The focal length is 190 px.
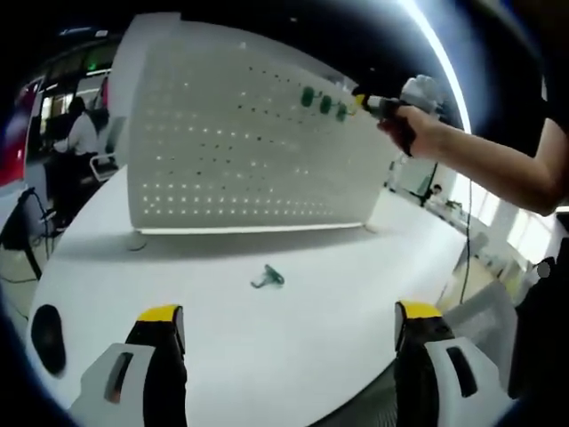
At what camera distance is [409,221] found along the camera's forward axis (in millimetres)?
920

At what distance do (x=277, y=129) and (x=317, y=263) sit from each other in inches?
11.06

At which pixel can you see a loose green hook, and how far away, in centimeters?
(267, 278), 30.1 centimeters

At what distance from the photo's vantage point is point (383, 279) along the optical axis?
0.38m

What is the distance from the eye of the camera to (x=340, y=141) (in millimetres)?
422

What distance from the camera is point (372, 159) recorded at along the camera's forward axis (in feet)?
1.68

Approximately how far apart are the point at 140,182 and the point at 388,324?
49.8cm

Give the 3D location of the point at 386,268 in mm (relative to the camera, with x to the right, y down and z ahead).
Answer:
(251, 128, 423)

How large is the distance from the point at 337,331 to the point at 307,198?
31.2 centimetres

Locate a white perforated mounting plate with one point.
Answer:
(241, 151)

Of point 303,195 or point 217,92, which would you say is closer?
point 217,92

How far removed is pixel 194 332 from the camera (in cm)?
17.9

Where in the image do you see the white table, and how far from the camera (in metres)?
(267, 356), 0.180 metres

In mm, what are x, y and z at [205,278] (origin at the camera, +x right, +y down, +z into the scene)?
(-127, 94, 264)

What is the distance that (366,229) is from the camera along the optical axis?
2.050ft

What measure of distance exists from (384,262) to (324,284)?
0.22 meters

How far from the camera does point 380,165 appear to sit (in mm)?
541

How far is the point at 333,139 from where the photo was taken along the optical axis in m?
0.41

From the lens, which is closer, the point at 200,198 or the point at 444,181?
the point at 200,198

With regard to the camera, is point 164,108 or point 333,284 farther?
point 333,284

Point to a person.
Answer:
(85,134)
